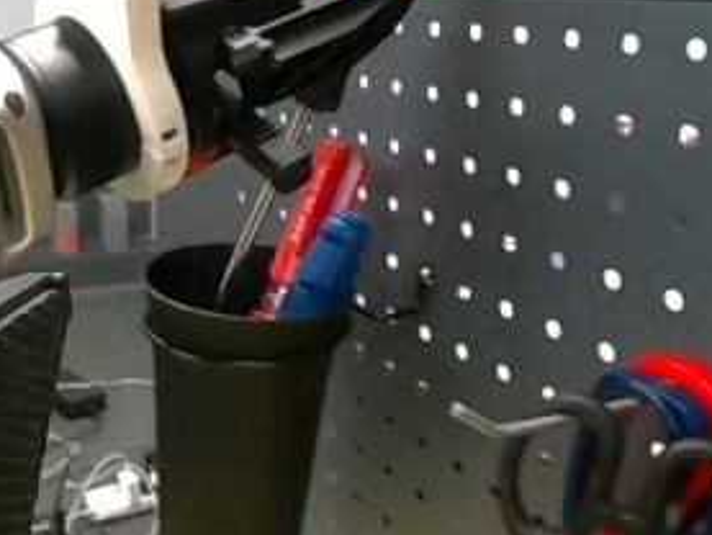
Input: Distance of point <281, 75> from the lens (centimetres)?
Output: Depth: 29.7 centimetres.
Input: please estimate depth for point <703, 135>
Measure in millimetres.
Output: Roughly 269 millimetres.
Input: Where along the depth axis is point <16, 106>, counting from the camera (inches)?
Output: Looks like 9.6 inches.
